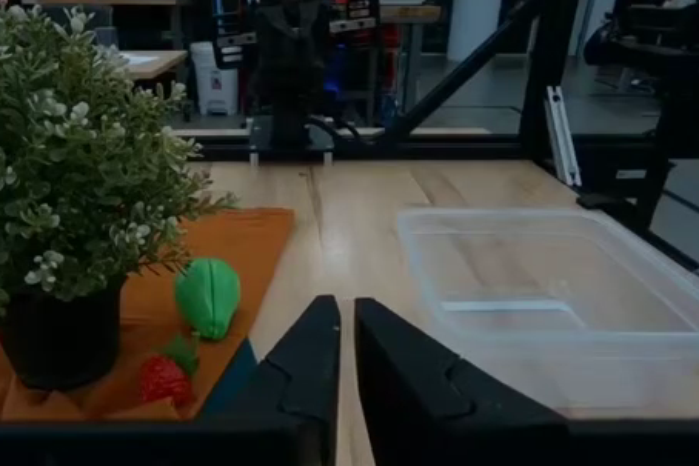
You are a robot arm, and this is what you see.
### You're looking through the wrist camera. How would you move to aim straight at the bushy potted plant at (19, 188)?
Left: 0.133m / up: 0.003m

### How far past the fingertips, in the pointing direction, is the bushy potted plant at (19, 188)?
0.112m

